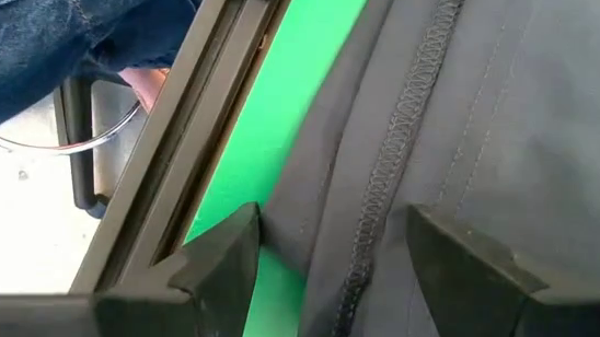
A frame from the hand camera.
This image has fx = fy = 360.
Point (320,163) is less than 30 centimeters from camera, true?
Yes
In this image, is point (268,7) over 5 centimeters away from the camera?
Yes
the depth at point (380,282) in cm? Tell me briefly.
10.6 centimeters from the camera.
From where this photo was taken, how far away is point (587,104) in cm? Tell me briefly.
That's 11.5 centimeters.
